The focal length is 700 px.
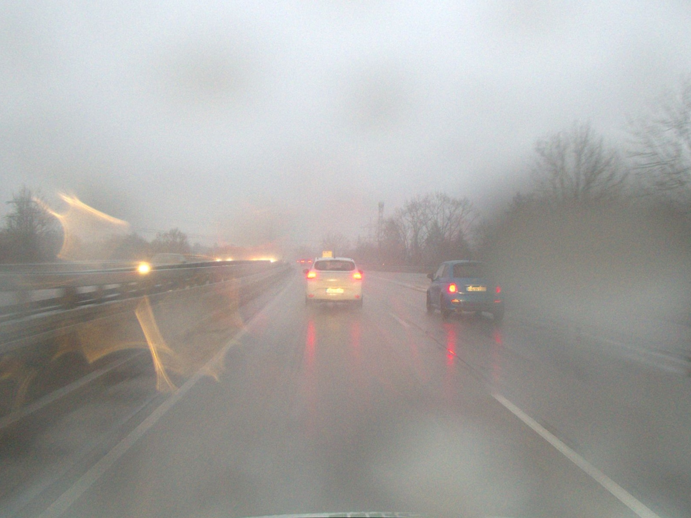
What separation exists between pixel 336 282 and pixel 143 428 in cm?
1351

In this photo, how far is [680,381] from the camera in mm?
9128

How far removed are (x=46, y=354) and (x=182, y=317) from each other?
18.9ft

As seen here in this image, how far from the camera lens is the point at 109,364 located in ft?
30.0

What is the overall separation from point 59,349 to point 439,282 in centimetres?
948

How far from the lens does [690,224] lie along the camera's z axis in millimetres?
25268

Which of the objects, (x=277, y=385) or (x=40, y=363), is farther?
(x=40, y=363)

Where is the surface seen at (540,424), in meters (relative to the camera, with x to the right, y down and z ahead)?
(1.83, 1.49, 6.57)

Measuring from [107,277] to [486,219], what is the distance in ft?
31.1

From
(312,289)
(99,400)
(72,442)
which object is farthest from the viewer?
(312,289)

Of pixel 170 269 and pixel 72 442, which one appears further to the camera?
pixel 170 269

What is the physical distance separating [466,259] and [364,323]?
154 inches

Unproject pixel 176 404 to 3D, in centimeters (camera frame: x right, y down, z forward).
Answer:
(-178, 146, 734)

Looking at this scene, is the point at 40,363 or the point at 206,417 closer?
the point at 206,417

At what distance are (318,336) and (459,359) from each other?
4335mm

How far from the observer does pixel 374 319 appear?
1956 cm

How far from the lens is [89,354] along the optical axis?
9.77 m

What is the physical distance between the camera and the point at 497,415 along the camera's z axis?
6.99 m

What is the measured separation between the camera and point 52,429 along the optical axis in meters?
6.31

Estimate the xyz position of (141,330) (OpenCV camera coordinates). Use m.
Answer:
(-3.72, 1.23, 12.73)

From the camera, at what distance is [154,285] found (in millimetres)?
14202

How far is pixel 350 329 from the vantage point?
64.2ft

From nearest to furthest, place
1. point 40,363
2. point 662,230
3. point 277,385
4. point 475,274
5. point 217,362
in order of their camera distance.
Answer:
point 277,385 → point 40,363 → point 217,362 → point 475,274 → point 662,230
